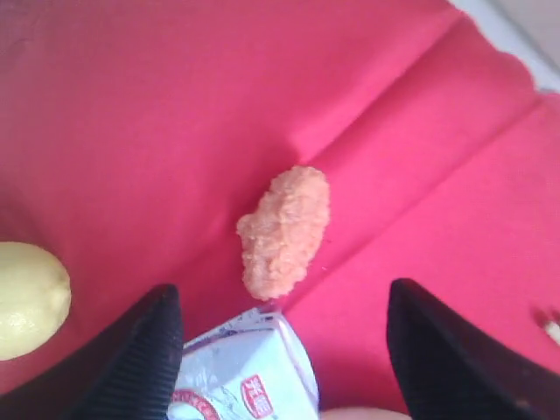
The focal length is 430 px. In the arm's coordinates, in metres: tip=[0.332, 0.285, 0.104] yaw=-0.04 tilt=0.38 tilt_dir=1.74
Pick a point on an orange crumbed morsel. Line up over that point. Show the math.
Orange crumbed morsel: pixel (285, 233)
Going straight down, the gripper lands at: (292, 262)
Offset right in the image ≈ -0.005 m
Offset up in the image ≈ 0.015 m
Image right, in the arm's axes = (cos(yaw), sin(yaw)) = (cos(-0.04), sin(-0.04)) = (0.999, -0.040)
Image up, in the arm's axes = (-sin(yaw), cos(yaw)) = (0.040, 0.999)
Move = offset right × image right + offset up × image up = -0.005 × (0.999, -0.040) + 0.015 × (0.040, 0.999) = (-0.004, 0.015) m
New position = tip + move = (0.332, 0.285) + (-0.004, 0.015) = (0.328, 0.300) m
Length of the move = √((-0.004)² + 0.015²) = 0.016 m
Already lined up (within 0.02 m)? 0.016 < 0.02, so yes
